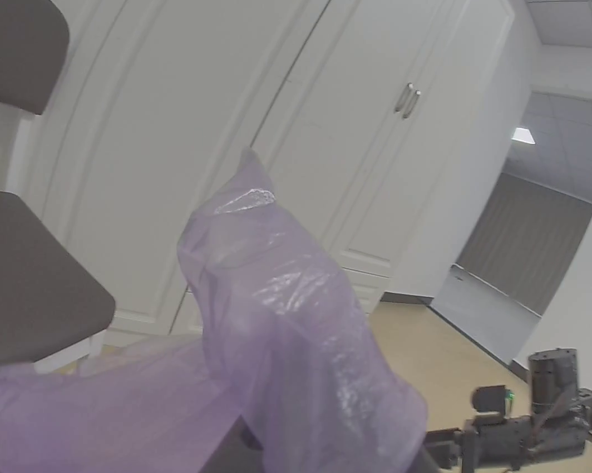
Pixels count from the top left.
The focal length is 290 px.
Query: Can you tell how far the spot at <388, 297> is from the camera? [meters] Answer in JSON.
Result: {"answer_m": 2.253}
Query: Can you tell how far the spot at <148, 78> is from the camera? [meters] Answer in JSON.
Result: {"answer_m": 0.510}
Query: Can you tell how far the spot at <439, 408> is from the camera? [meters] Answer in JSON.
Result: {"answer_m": 1.176}
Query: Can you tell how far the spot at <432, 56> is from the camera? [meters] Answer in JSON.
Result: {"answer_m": 0.774}
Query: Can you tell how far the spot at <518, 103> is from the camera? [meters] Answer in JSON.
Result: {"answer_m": 2.001}
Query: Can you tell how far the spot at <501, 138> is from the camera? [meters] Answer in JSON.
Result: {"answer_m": 2.088}
